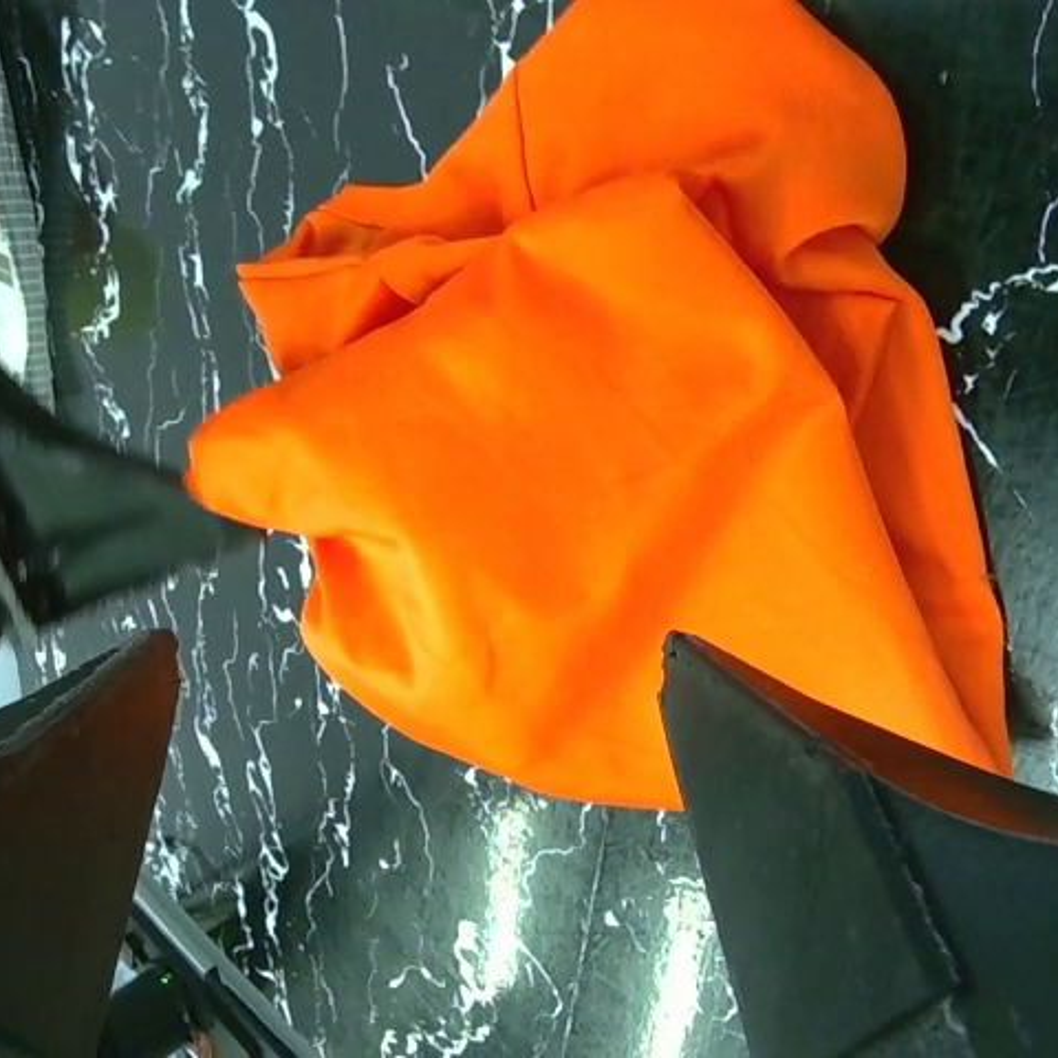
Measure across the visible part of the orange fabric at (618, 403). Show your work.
True span: about 19.2 cm
Endpoints: (191, 449), (941, 369)
Apparent span = sqrt((941 - 191)^2 + (449 - 369)^2) = 754 px
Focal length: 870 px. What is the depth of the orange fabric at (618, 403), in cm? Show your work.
Distance from the camera = focal length * true span / apparent span = 870 * 19.2 / 754 = 22.2 cm
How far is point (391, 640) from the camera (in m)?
0.258
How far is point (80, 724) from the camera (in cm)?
10.8
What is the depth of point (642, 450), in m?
0.205
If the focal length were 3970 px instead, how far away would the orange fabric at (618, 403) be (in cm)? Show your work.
Distance from the camera = focal length * true span / apparent span = 3970 * 19.2 / 754 = 101.1 cm
